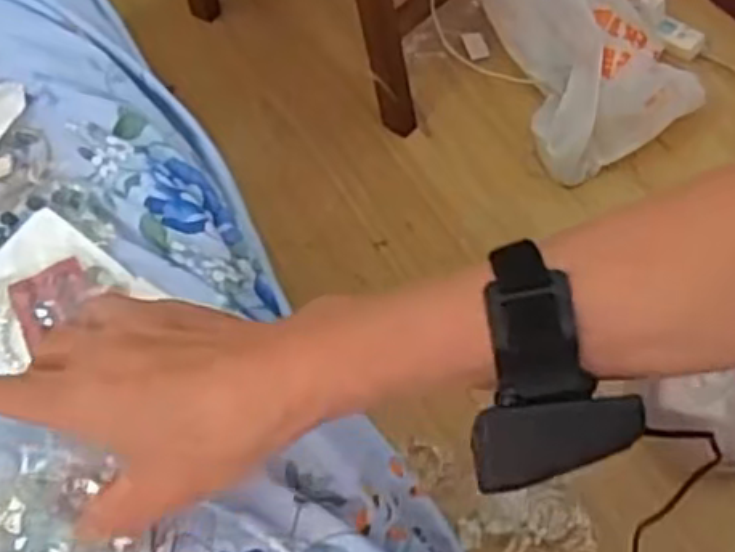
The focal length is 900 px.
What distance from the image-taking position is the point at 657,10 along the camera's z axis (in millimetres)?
1405

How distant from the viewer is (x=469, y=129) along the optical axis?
4.749 feet

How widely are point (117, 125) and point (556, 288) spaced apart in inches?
12.69

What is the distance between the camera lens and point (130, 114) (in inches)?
22.96

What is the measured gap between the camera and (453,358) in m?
0.369

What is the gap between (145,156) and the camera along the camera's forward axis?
56.3 centimetres

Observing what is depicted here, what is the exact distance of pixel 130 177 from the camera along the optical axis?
56.2 centimetres

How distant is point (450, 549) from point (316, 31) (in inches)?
50.63

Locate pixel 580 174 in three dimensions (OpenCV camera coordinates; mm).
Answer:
(321, -153, 1320)

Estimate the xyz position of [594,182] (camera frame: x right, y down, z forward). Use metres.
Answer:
(0.346, -0.142, 1.331)

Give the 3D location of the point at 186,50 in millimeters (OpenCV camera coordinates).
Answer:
(-307, -402, 1640)

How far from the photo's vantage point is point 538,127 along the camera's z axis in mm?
1329

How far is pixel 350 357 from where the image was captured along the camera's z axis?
0.374 meters

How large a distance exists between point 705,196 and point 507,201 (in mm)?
1005

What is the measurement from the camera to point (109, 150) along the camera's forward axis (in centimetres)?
57.0

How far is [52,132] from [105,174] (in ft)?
0.179

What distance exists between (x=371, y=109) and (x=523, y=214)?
13.57 inches
